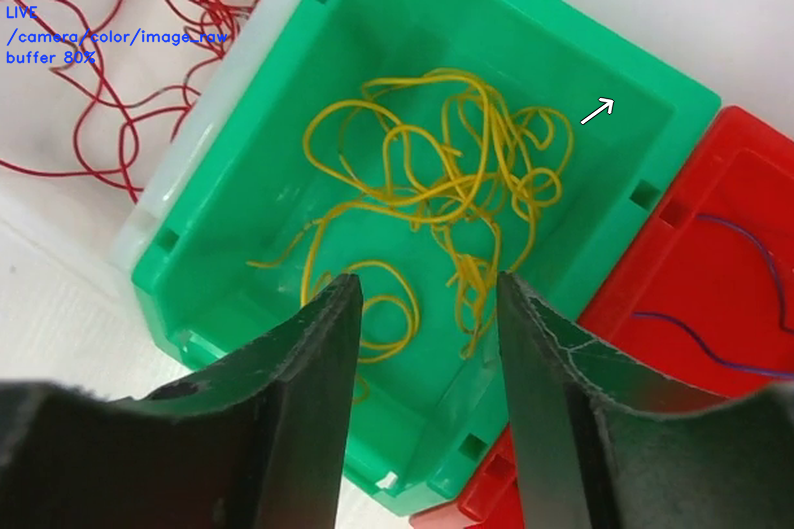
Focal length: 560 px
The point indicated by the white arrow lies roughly 83 millimetres from the fingertips.
